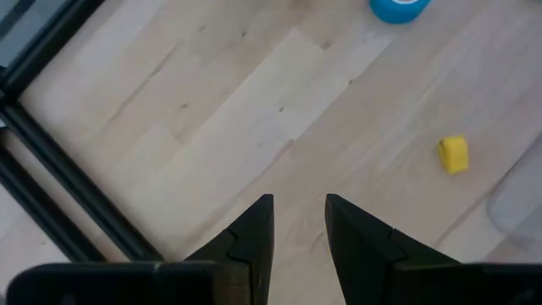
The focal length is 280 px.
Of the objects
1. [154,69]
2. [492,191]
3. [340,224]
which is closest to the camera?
[340,224]

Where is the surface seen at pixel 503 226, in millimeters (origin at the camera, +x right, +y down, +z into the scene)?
(247, 77, 291)

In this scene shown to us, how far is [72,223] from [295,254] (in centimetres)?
27.6

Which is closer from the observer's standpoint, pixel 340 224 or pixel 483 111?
pixel 340 224

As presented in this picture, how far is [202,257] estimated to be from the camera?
0.199ft

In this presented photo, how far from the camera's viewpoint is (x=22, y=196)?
33.1cm

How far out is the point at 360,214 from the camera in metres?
0.09

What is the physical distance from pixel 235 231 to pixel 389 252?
0.126ft

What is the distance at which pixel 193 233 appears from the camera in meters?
0.33

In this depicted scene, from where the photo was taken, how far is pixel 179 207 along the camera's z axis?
1.082ft

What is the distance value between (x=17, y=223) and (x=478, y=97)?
572 millimetres

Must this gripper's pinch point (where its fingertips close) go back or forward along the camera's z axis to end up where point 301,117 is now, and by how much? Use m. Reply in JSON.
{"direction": "forward", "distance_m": 0.207}

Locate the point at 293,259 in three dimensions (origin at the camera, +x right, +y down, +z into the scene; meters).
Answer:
(0.023, 0.120, 0.314)

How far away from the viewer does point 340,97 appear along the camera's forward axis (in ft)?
1.03

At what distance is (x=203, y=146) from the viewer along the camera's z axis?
0.33m

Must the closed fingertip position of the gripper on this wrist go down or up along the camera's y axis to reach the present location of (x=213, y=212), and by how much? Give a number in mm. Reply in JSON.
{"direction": "down", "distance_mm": 48}

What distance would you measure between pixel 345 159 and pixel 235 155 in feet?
0.42

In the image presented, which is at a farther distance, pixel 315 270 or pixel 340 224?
pixel 315 270

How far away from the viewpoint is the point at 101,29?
13.61 inches

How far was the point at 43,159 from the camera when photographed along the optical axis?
33.4 cm

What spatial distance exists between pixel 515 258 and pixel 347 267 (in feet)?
1.06

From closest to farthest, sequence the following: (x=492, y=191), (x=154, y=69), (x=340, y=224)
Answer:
1. (x=340, y=224)
2. (x=492, y=191)
3. (x=154, y=69)

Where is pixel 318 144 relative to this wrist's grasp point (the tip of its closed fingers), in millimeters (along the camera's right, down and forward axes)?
(42, -31, 204)

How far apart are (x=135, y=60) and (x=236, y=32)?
0.431 ft

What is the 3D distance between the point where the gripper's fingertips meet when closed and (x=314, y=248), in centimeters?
22.3

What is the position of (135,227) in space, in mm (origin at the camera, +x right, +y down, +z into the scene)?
(-170, 89, 335)

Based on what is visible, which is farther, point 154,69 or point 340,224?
point 154,69
